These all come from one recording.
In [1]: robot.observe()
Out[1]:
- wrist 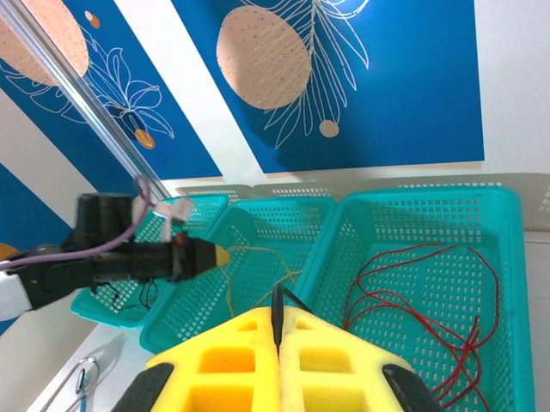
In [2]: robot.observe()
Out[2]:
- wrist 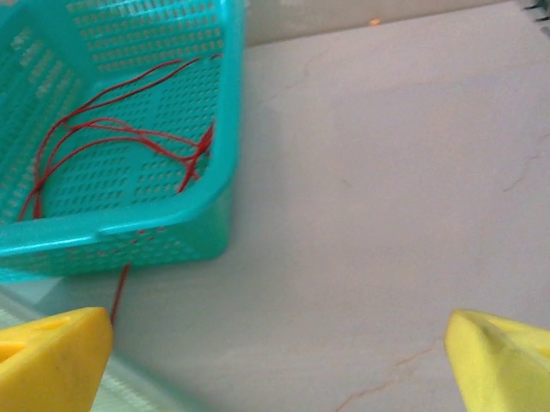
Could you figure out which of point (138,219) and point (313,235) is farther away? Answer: point (313,235)
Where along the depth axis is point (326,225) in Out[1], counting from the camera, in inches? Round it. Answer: 22
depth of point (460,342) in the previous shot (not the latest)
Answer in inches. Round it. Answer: 17
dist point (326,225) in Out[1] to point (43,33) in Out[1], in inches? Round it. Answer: 29
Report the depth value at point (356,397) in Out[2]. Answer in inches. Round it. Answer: 7
